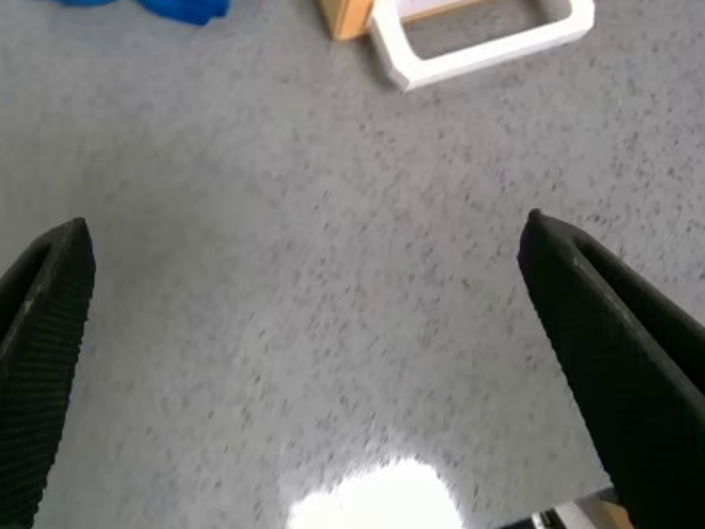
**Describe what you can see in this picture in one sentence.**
Two dark gripper fingers are open above a speckled grey surface with a bright reflection on it, with part of a blue item and a white handle-like loop beside something orange-brown at the top edge.

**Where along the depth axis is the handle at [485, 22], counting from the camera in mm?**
451mm

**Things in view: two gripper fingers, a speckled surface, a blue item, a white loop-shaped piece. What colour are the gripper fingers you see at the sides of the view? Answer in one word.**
Black

